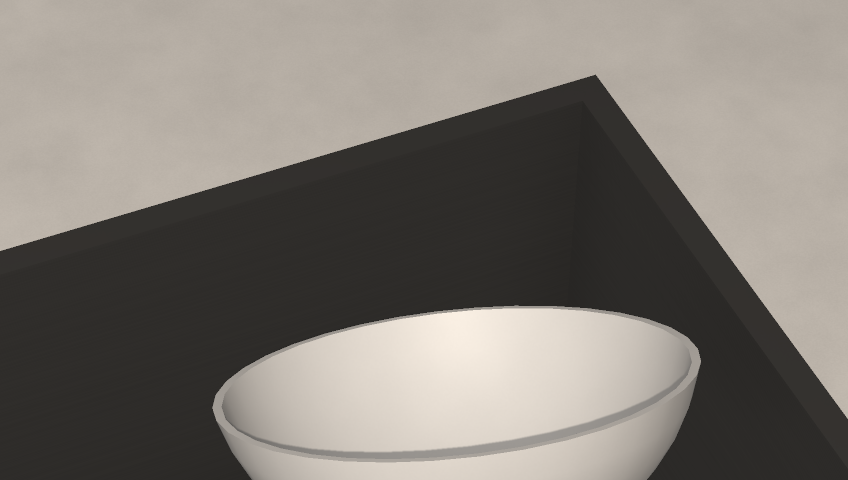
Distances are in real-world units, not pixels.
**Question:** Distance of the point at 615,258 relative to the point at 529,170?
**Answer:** Approx. 4.5 cm.

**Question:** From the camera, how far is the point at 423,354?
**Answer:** Approx. 104.7 cm.

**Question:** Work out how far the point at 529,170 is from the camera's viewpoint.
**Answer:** Approx. 109.2 cm.

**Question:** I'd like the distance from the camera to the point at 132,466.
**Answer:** Approx. 110.9 cm.

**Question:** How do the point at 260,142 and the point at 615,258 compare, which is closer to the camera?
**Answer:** The point at 615,258.

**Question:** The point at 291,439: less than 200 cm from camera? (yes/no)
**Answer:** Yes.

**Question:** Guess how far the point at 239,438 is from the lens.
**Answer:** Approx. 93.7 cm.

